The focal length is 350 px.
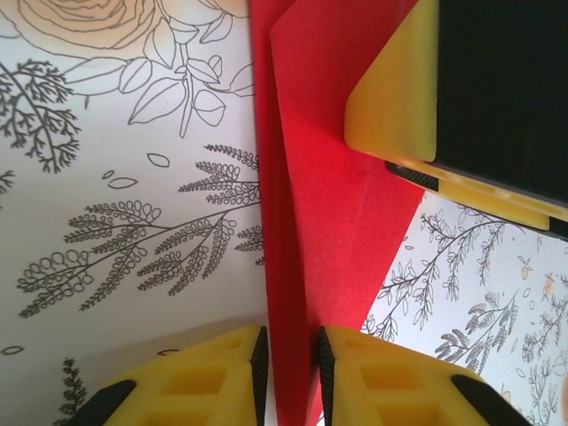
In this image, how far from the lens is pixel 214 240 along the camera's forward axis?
9.3 centimetres

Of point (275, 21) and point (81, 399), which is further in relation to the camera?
point (275, 21)

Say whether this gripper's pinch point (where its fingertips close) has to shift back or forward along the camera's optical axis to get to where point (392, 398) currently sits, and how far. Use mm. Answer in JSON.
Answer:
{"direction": "back", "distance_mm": 36}

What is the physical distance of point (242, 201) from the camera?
0.10 m

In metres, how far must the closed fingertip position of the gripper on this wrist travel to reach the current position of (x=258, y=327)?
0.01

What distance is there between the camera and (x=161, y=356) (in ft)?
0.28

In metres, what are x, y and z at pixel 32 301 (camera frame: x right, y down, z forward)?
(-0.052, 0.018, 0.070)

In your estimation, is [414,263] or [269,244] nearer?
[269,244]

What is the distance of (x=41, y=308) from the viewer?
70mm

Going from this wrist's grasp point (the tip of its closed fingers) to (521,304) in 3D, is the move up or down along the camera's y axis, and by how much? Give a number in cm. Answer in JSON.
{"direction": "down", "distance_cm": 2.1}

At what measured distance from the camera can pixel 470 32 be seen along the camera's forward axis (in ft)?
0.22

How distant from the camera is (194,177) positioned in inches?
3.57

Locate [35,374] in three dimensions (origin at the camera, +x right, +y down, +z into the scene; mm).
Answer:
(-51, 33, 69)

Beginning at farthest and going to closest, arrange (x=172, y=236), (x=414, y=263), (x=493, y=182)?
1. (x=414, y=263)
2. (x=172, y=236)
3. (x=493, y=182)

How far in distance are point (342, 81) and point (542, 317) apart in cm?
21.8

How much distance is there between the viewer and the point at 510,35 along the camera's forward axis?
0.204 feet

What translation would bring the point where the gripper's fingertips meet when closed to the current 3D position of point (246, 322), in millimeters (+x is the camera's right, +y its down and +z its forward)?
(-13, -3, 4)

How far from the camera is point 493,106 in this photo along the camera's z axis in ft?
0.21

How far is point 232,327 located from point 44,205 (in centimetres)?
5.4

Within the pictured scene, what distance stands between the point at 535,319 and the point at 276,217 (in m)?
0.21

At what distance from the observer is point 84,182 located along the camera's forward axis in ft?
0.25

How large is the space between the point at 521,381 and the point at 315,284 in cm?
17.6

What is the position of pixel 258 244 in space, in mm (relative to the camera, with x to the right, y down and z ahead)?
(-8, 9, 101)

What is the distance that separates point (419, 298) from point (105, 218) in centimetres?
12.4

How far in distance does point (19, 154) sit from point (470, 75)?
9.1 cm

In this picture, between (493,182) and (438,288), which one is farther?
(438,288)

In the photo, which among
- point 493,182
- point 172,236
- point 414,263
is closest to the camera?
point 493,182
